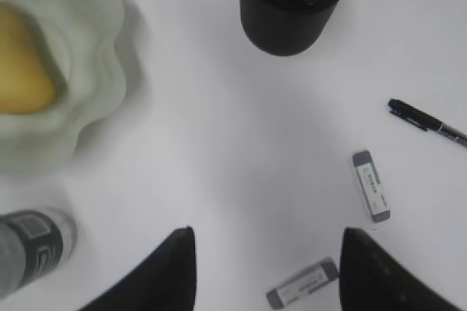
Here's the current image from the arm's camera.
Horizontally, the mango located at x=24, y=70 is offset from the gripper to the left.
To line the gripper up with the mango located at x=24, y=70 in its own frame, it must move 1.8 cm up.
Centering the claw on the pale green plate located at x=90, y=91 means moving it 14.0 cm left and 0.1 cm up.
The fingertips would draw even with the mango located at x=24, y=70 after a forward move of 21.2 cm.
